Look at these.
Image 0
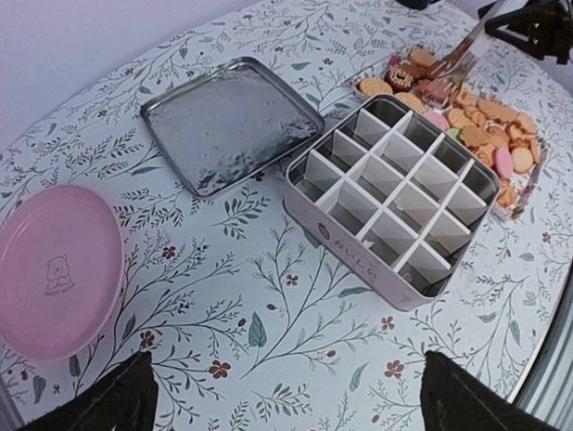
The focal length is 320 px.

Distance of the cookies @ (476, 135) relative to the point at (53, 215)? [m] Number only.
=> 0.537
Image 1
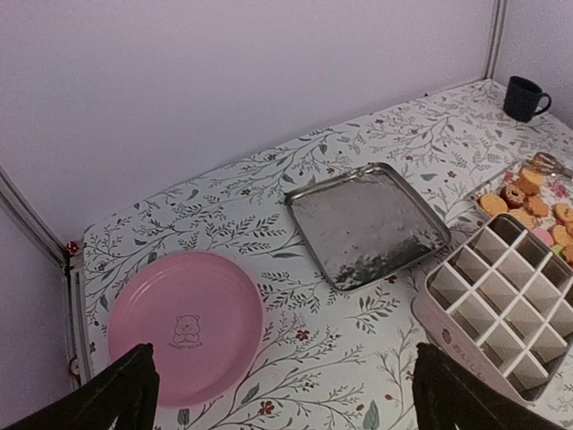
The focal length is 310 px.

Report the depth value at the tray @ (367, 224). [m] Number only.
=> 0.408
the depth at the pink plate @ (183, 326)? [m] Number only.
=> 0.333
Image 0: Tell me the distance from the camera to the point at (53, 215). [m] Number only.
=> 0.304
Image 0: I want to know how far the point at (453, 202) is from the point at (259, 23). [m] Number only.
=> 0.436
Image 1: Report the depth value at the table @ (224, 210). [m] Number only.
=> 0.463
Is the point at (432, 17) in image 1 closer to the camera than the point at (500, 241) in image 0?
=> No
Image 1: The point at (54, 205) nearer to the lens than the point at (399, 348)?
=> No
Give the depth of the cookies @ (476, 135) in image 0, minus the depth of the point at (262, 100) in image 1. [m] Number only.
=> -0.142
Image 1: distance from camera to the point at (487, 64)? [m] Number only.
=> 0.716
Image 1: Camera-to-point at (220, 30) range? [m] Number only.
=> 0.387
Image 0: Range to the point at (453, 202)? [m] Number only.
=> 0.324
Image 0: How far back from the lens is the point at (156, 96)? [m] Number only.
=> 0.390
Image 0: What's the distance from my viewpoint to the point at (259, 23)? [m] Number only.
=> 0.491
